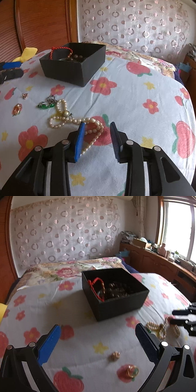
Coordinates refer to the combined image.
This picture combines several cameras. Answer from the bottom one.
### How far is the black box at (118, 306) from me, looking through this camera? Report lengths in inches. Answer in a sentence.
Measured from the camera, the black box at (118, 306) is 6.9 in away.

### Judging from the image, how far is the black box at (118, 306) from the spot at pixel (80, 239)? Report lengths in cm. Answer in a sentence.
distance from the black box at (118, 306) to the spot at pixel (80, 239) is roughly 195.6 cm

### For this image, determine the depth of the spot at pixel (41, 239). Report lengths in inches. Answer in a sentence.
The z-distance from the camera to the spot at pixel (41, 239) is 53.8 in.

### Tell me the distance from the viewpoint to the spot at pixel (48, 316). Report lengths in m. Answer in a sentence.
From the viewpoint of this photo, the spot at pixel (48, 316) is 0.189 m away.

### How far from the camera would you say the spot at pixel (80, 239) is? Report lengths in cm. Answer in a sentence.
Seen from the camera, the spot at pixel (80, 239) lies at a depth of 168.2 cm.

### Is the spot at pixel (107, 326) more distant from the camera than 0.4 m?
No.

